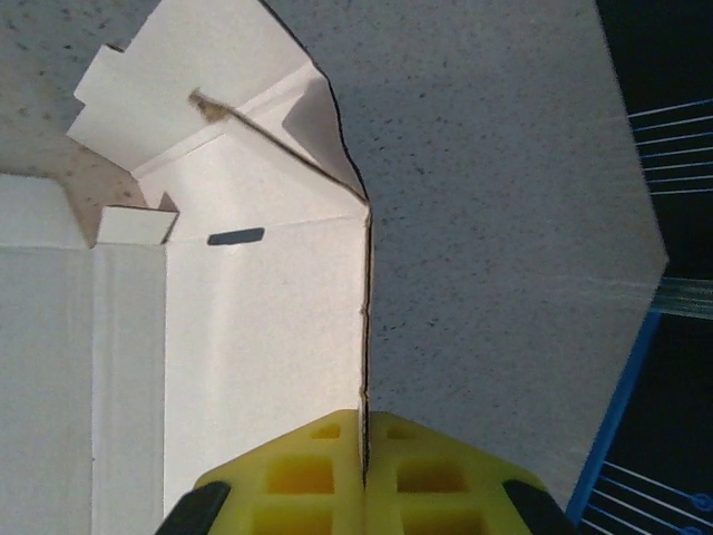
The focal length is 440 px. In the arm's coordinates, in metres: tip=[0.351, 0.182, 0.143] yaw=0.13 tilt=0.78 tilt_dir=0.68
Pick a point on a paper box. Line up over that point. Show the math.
Paper box: at (198, 333)
Spot straight below the gripper: (202, 348)
Offset right in the picture: about 0.002 m
Offset up in the picture: about 0.005 m
Picture right, in the arm's axes = (cos(yaw), sin(yaw)) = (cos(0.13), sin(0.13)) = (0.992, 0.130)
Picture up, in the arm's axes = (-sin(yaw), cos(yaw)) = (-0.130, 0.992)
Move = offset right * picture right + offset up * picture up = 0.002 * (0.992, 0.130) + 0.005 * (-0.130, 0.992) = (0.001, 0.005) m
Goal = tip + move = (0.351, 0.182) + (0.001, 0.005) = (0.352, 0.187) m
Length of the move = sqrt(0.001^2 + 0.005^2) = 0.005 m
Already lined up (within 0.02 m)? 0.005 < 0.02, so yes
